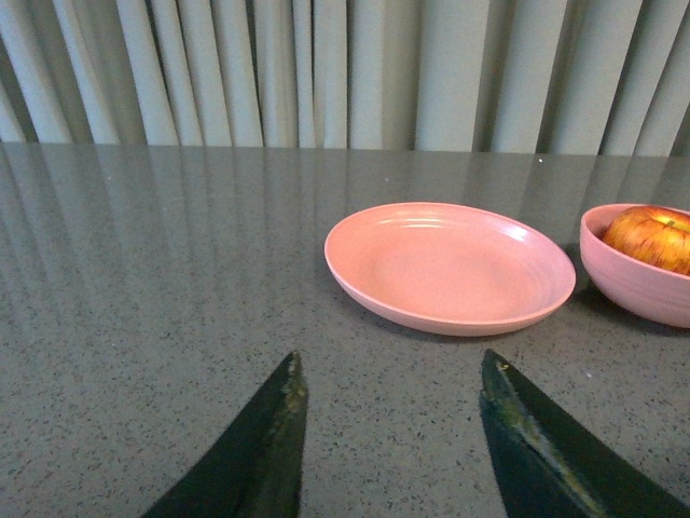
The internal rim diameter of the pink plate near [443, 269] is 19.2 centimeters.
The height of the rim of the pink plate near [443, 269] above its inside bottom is 2.4 centimeters.
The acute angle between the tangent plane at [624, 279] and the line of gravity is 19 degrees.
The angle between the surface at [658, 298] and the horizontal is 68 degrees.
